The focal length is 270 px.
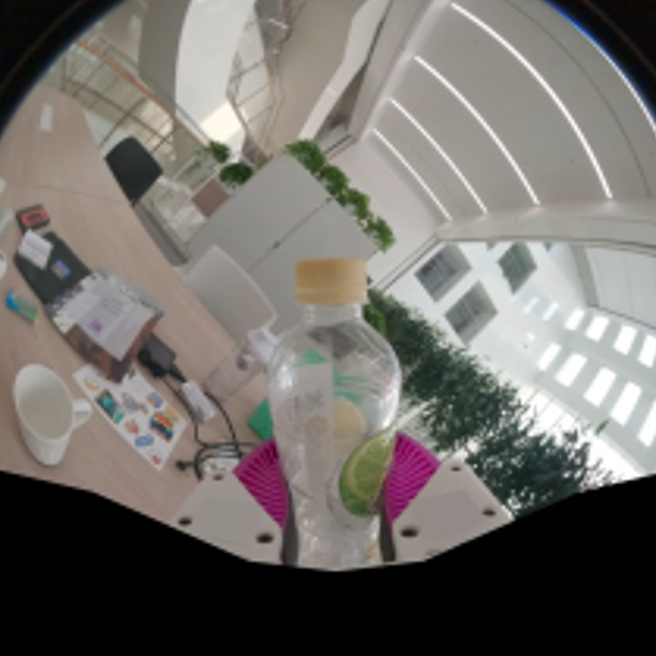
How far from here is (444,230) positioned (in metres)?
7.309

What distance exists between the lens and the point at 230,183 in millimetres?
2749

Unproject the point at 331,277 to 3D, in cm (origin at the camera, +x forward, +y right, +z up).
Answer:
(10.1, 0.1, 1.9)

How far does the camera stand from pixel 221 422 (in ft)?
1.798

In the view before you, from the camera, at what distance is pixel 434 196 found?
7.264 m

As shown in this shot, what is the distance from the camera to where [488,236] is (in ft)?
18.396

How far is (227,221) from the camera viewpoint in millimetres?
2709

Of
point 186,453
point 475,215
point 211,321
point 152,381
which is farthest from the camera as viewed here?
point 475,215

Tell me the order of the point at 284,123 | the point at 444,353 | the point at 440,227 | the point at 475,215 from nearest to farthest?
1. the point at 444,353
2. the point at 284,123
3. the point at 475,215
4. the point at 440,227

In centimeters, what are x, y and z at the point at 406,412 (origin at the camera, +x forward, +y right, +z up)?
(345.4, 104.1, -113.7)

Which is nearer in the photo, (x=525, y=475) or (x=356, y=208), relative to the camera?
(x=525, y=475)

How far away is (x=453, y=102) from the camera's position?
12.053 feet

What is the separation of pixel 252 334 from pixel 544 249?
718.0 centimetres

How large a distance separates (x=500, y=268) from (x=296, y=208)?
6095mm

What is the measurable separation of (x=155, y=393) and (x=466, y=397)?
3.062m

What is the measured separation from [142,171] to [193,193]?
76.72 inches

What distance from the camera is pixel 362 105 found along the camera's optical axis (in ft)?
17.406

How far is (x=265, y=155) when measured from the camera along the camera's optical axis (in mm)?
5849

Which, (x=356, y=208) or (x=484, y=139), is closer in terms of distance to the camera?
(x=356, y=208)

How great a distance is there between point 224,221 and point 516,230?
5.785m

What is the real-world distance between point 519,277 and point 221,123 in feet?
25.480

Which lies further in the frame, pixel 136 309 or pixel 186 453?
pixel 136 309

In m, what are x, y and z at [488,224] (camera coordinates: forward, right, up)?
(5.691, 4.008, 2.589)
